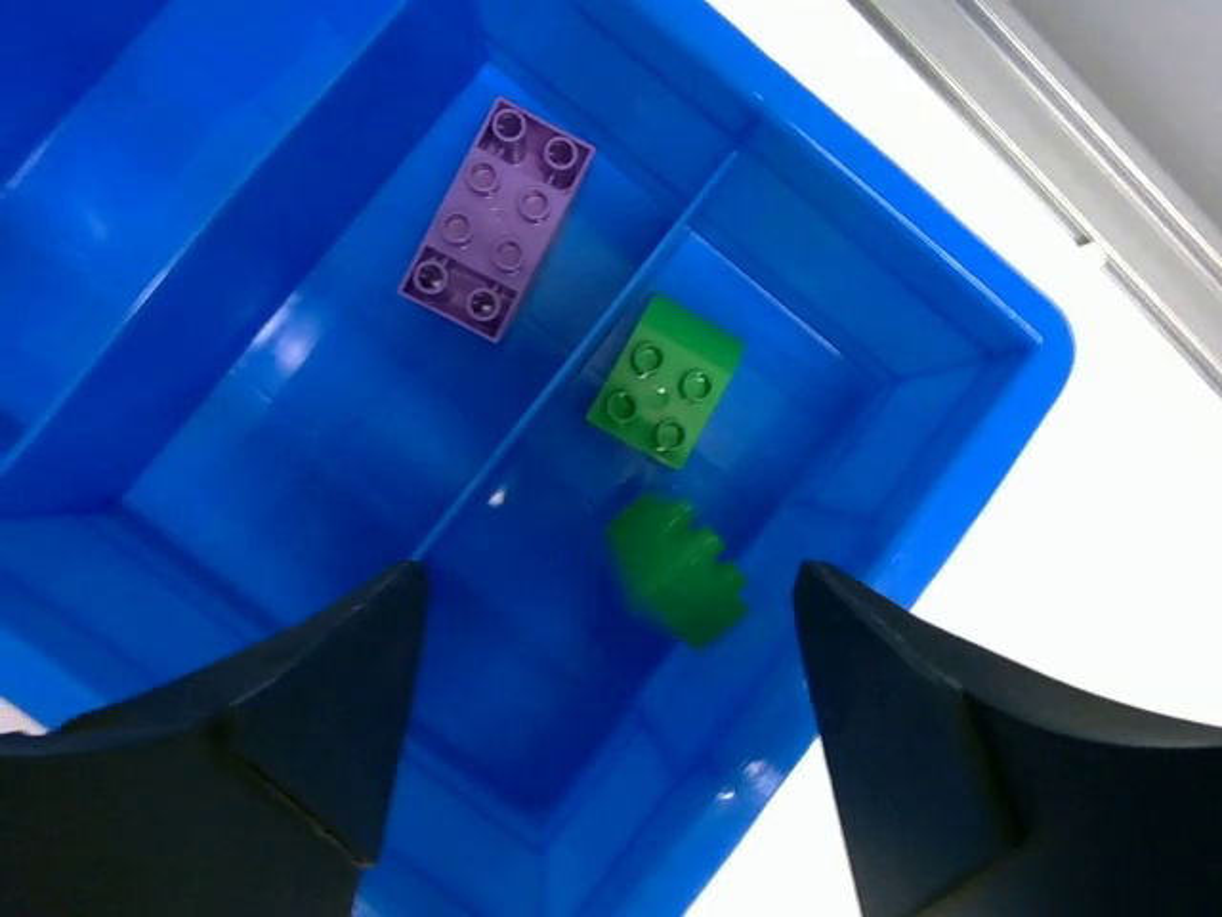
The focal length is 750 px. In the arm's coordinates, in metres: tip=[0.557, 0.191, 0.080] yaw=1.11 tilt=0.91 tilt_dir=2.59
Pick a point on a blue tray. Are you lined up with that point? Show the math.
Blue tray: pixel (239, 425)
Spot straight below the gripper: (583, 550)
Offset right in the image ≈ -0.102 m
Offset up in the image ≈ 0.037 m
Image right, in the arm's axes = (cos(yaw), sin(yaw)) = (cos(1.11), sin(1.11)) = (0.445, 0.896)
Image up, in the arm's axes = (-sin(yaw), cos(yaw)) = (-0.896, 0.445)
Move = offset right * image right + offset up * image up = -0.102 * (0.445, 0.896) + 0.037 * (-0.896, 0.445) = (-0.079, -0.075) m
Goal = tip + move = (0.557, 0.191) + (-0.079, -0.075) = (0.478, 0.116) m
Length of the move = sqrt((-0.079)^2 + (-0.075)^2) = 0.109 m
Lined up (within 0.02 m)? 0.109 >= 0.02, so no
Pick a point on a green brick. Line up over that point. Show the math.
Green brick: pixel (669, 381)
Spot straight below the gripper: (583, 550)
Offset right in the image ≈ 0.023 m
Offset up in the image ≈ 0.048 m
Image right, in the arm's axes = (cos(yaw), sin(yaw)) = (cos(1.11), sin(1.11)) = (0.445, 0.896)
Image up, in the arm's axes = (-sin(yaw), cos(yaw)) = (-0.896, 0.445)
Move = offset right * image right + offset up * image up = 0.023 * (0.445, 0.896) + 0.048 * (-0.896, 0.445) = (-0.033, 0.042) m
Goal = tip + move = (0.557, 0.191) + (-0.033, 0.042) = (0.524, 0.233) m
Length of the move = sqrt((-0.033)^2 + 0.042^2) = 0.053 m
Already lined up (within 0.02 m)? 0.053 >= 0.02, so no
